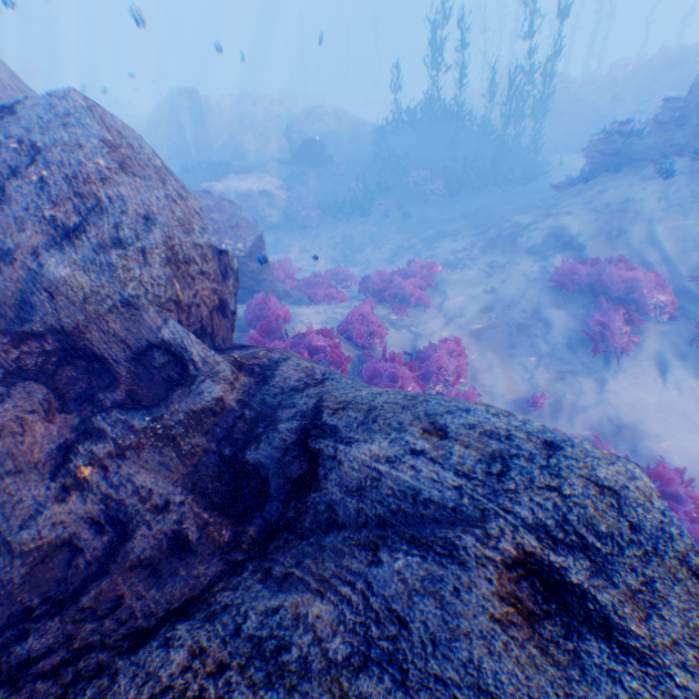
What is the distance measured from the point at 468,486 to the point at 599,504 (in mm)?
790

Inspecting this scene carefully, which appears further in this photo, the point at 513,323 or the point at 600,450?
the point at 513,323

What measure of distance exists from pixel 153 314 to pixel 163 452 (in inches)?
56.6

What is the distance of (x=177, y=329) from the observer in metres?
4.30

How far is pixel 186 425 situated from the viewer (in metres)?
3.99

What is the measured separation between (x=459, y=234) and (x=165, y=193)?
42.0 ft

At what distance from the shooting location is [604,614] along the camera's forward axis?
7.08ft

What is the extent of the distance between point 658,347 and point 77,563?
1069 centimetres

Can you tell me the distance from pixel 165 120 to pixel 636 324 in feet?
94.1

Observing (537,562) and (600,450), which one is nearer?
(537,562)

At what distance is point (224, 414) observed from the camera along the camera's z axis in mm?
3977

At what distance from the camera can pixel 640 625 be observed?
2.13 m

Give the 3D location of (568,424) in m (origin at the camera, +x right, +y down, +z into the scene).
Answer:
(4.35, 1.51, 8.01)

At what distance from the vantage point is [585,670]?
2021mm

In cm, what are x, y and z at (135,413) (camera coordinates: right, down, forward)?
(-208, 63, 402)

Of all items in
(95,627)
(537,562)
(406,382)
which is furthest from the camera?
(406,382)

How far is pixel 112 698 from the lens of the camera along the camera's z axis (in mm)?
2088

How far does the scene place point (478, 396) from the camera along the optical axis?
27.5 feet

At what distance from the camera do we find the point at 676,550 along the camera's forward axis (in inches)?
92.6

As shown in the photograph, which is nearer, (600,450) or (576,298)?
(600,450)

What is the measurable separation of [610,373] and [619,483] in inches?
289

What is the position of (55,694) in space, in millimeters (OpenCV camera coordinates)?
(-1599, 1883, 2171)

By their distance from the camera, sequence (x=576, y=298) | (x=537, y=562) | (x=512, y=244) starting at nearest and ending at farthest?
(x=537, y=562) < (x=576, y=298) < (x=512, y=244)
